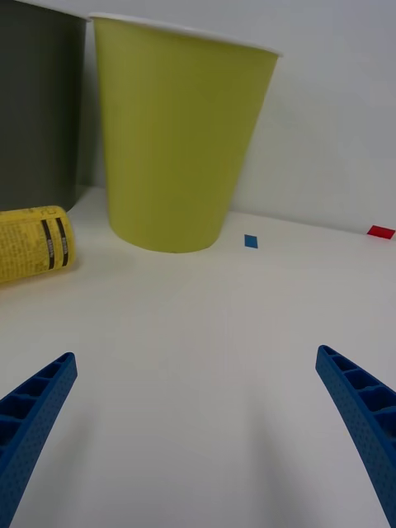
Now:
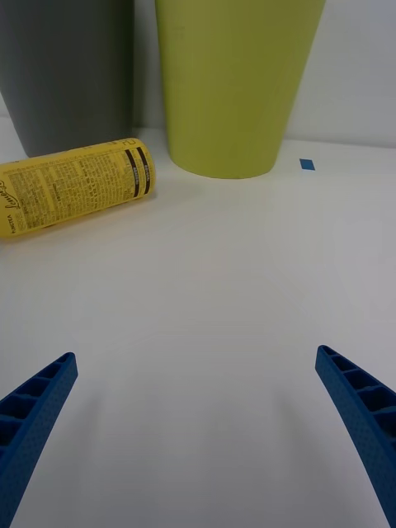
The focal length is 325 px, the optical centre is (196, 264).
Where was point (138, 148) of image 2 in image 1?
[57, 218]
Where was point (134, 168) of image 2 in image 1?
[48, 240]
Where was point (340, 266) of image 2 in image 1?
[261, 370]
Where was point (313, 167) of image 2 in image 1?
[256, 245]
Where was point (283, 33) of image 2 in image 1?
[218, 121]
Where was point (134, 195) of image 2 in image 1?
[48, 267]
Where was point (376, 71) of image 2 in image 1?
[321, 159]
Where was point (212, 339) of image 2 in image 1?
[86, 470]
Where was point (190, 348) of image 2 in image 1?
[54, 485]
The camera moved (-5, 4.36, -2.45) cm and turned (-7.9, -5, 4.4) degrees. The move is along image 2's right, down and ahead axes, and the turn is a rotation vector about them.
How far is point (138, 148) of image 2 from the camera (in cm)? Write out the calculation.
Same point in image 1: (57, 218)
Lens distortion: small
Without the rotation = (57, 218) rotated by (7.9, 5, -4.4) degrees = (81, 183)
Disparity in x = 81 - 138 = -57 px
Pixels from centre = 81 - 196 = -115 px
Depth = (focal length × move right - pixels from centre × move ahead) / disparity = (325 × (-5) - (-115) × (-2.45)) / (-57) = (-1625 - 281.75) / (-57) = -1906.75 / (-57) = 33.5 cm
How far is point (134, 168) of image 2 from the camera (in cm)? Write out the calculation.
Same point in image 1: (48, 240)
Lens distortion: small
Without the rotation = (48, 240) rotated by (7.9, 5, -4.4) degrees = (76, 206)
Disparity in x = 76 - 134 = -58 px
Pixels from centre = 76 - 196 = -120 px
Depth = (focal length × move right - pixels from centre × move ahead) / disparity = (325 × (-5) - (-120) × (-2.45)) / (-58) = (-1625 - 294) / (-58) = -1919 / (-58) = 33.1 cm
